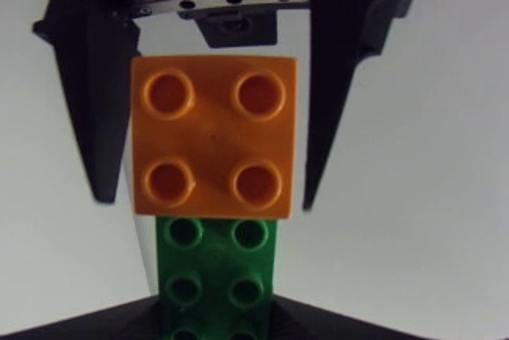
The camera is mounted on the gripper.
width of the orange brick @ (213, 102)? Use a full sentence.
To fit around the orange brick @ (213, 102), the fingers should spread 3.4 centimeters.

